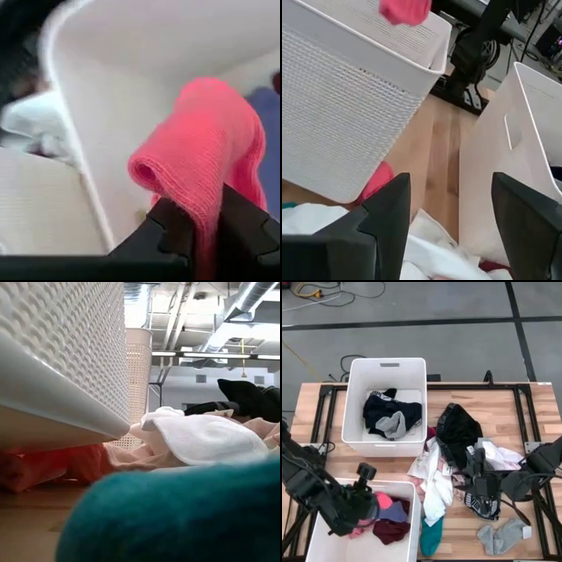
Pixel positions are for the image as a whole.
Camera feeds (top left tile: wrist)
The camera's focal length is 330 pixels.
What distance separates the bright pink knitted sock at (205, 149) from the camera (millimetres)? 87 millimetres.
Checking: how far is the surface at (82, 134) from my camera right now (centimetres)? 16.4 centimetres.
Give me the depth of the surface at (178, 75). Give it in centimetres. 29.7 centimetres.
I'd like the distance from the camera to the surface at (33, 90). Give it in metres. 0.414 metres.
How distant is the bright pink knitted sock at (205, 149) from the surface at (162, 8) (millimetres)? 124 millimetres.
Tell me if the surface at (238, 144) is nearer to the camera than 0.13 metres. Yes.
